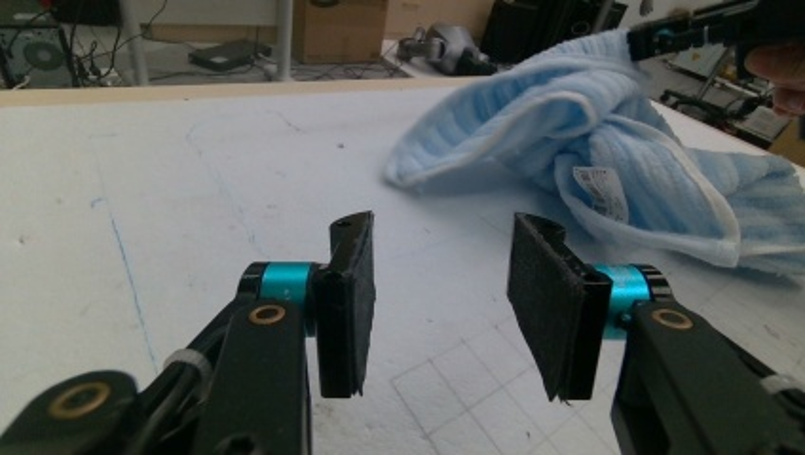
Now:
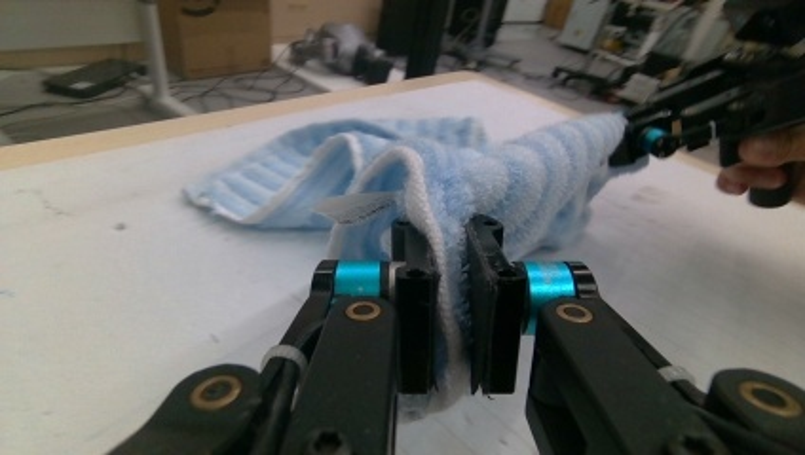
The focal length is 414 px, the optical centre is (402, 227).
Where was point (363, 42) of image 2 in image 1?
[469, 45]
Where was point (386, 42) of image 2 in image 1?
[490, 48]
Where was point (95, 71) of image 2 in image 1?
[231, 48]
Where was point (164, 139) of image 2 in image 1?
[355, 91]
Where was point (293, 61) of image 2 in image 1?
[399, 57]
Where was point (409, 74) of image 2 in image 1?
hidden
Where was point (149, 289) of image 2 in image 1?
[372, 190]
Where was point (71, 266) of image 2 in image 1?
[315, 165]
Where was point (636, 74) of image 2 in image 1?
[762, 107]
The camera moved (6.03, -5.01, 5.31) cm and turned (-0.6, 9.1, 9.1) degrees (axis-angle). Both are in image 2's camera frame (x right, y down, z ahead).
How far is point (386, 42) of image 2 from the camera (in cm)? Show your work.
Same point in image 1: (490, 48)
Lens distortion: small
With the camera's turn undone = (490, 48) rotated by (0.6, -9.1, -9.1) degrees = (394, 39)
Disparity in x = 394 - 386 = 8 px, too small to triangulate
Estimated depth ≈ 288.8 cm
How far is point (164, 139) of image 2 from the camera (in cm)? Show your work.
Same point in image 1: (355, 91)
Lens distortion: small
With the camera's turn undone = (355, 91) rotated by (0.6, -9.1, -9.1) degrees = (264, 96)
Disparity in x = 264 - 164 = 100 px
Pixels from centre = 264 - 402 = -138 px
Depth = (focal length · move right - pixels from centre · move ahead) / disparity = (414 · 6.03 - (-138) · 5.31) / 100 = (2496.42 - (-732.78)) / 100 = 3229.2 / 100 = 32.3 cm
